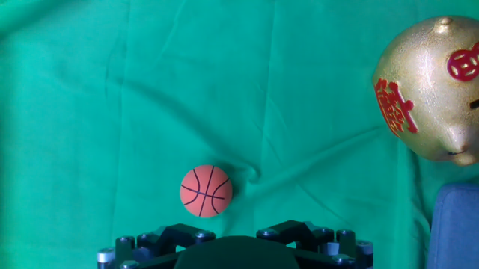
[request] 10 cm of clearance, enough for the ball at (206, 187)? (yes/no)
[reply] yes
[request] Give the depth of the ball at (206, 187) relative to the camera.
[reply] Estimated at 14.3 in.
